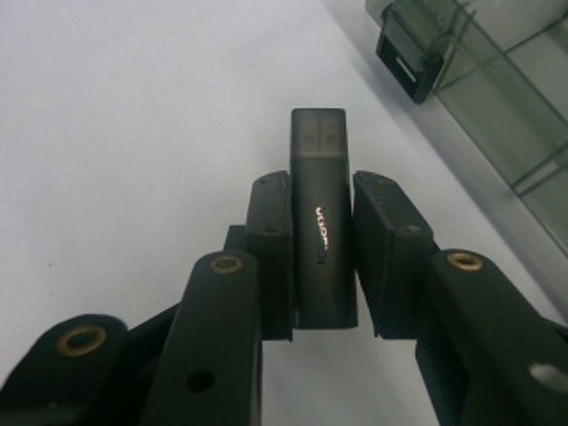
**does the small black stick sit further than 20 centimeters away from the lens
(yes/no)
Answer "n/a" if you can't see it.**
no

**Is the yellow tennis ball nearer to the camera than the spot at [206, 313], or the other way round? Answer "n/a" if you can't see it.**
n/a

**Could you estimate how far the spot at [75, 306] is from the camera, in cm?**
13.9

